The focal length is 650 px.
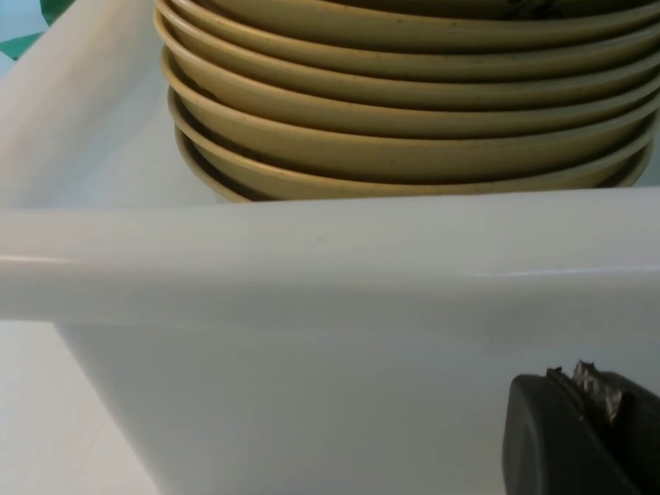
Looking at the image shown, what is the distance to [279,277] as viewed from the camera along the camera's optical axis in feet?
0.418

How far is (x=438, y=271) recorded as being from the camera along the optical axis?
0.412 ft

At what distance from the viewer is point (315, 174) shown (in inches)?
8.88

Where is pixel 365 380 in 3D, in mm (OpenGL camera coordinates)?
(10, -37, -177)

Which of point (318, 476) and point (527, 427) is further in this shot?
point (318, 476)

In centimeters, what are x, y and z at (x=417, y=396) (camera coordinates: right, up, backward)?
(2.4, -4.2, -18.1)

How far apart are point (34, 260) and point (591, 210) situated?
0.115 meters

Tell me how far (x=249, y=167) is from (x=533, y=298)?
0.434ft

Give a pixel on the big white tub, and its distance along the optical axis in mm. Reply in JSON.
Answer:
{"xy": [317, 265], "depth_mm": 128}

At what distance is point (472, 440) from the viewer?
0.644 feet

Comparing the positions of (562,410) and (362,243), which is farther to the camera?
(362,243)

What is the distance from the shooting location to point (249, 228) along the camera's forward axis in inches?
5.34

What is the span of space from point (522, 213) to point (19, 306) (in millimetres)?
106

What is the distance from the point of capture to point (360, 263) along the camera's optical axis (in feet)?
0.418

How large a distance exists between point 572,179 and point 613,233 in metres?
0.099

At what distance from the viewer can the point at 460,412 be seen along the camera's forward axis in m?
0.186

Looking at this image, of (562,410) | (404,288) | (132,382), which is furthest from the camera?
(132,382)

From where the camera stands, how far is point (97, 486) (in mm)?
260
